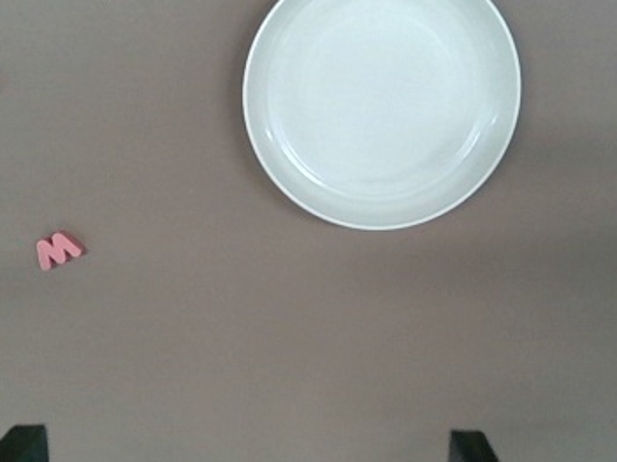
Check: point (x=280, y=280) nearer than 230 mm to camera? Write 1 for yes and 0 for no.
0

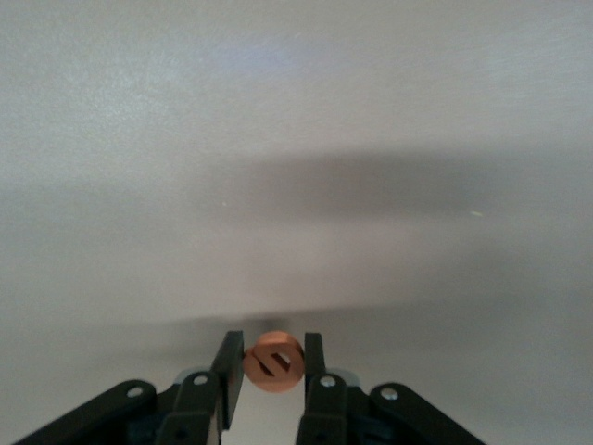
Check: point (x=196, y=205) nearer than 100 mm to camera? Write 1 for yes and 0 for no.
0

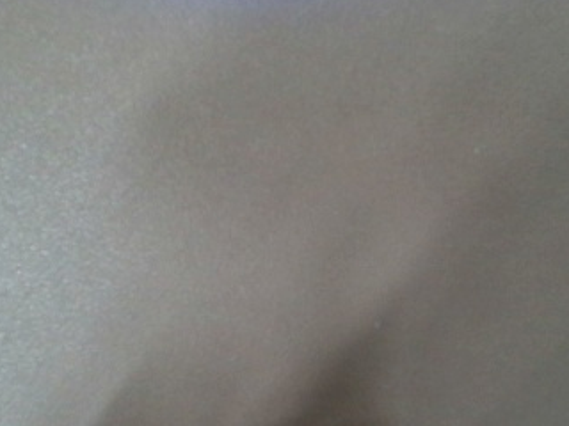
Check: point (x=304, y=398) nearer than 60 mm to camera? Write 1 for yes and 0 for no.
0

